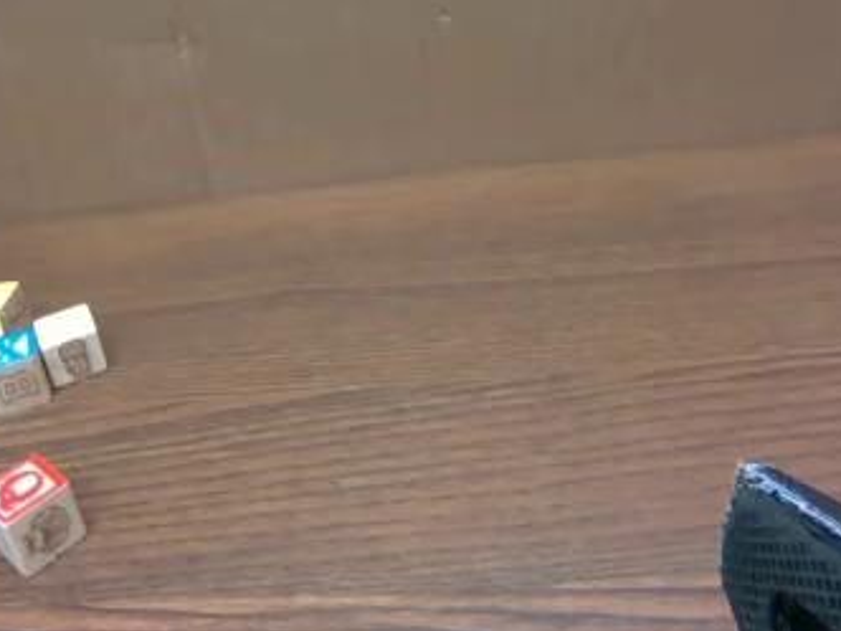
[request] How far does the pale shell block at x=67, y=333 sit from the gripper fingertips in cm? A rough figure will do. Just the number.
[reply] 38
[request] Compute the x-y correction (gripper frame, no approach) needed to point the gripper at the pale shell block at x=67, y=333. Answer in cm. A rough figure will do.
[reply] 14 to the left and 18 down
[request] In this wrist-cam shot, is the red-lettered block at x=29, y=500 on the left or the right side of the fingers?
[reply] left
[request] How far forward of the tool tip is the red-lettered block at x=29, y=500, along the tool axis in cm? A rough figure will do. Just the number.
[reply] 18
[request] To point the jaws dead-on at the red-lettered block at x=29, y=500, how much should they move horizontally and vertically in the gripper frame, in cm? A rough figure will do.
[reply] 12 to the left and 18 down
